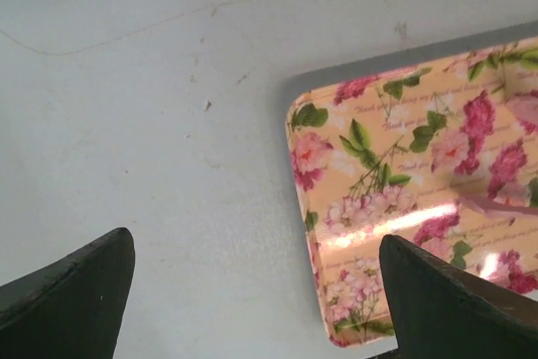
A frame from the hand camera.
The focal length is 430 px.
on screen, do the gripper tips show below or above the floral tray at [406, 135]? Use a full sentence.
The gripper tips appear below the floral tray at [406, 135] in the photo.
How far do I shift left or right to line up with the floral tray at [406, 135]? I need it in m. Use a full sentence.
To line the gripper up with the floral tray at [406, 135], it needs to move 0.116 meters right.
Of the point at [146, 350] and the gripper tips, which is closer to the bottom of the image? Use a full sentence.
The point at [146, 350] is nearer the bottom of the image than the gripper tips.
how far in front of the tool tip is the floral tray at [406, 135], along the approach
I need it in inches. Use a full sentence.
Depth-wise, along the approach, the floral tray at [406, 135] lies in front of the fingers by 6.4 inches.
